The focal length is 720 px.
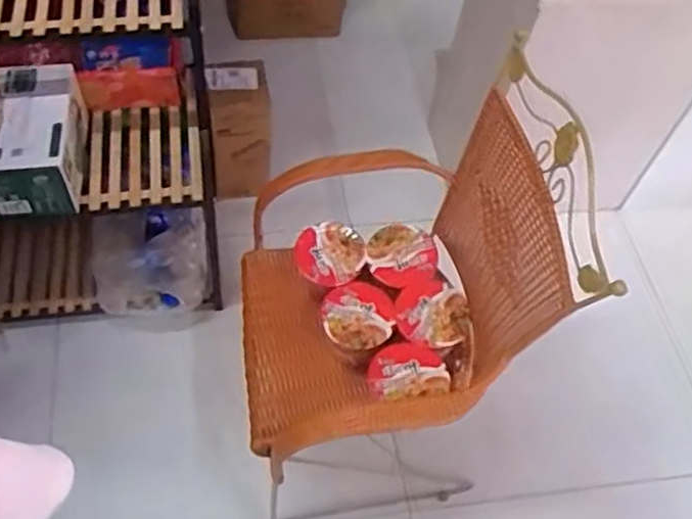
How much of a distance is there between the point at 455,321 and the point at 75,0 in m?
0.953

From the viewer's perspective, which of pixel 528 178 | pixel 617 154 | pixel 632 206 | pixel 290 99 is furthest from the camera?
pixel 290 99

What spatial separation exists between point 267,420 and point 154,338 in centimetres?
62.7

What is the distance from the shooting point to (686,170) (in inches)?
79.27

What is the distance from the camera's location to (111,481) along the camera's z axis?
1630 mm

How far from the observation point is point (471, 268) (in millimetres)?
1254

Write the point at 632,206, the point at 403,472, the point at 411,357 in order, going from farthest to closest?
1. the point at 632,206
2. the point at 403,472
3. the point at 411,357

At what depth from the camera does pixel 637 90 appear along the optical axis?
68.16 inches

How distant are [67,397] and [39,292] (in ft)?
0.880

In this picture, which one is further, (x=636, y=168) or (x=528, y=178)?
(x=636, y=168)

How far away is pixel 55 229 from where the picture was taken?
1.698m

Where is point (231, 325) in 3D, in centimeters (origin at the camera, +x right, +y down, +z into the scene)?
(-29.0, 16.7, 180.4)

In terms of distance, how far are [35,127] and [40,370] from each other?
0.677m

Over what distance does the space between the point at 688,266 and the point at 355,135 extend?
44.71 inches

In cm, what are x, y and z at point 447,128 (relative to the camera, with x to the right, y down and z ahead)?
(32.0, -41.6, 229.7)

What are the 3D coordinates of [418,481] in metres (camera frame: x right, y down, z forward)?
(0.156, 0.480, 1.559)

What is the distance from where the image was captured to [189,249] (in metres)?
1.592

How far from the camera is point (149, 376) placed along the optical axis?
5.770 feet

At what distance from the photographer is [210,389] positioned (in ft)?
5.710

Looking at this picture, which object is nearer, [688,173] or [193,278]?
[193,278]

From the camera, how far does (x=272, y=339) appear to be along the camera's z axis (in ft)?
4.405

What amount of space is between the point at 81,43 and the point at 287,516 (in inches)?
42.92
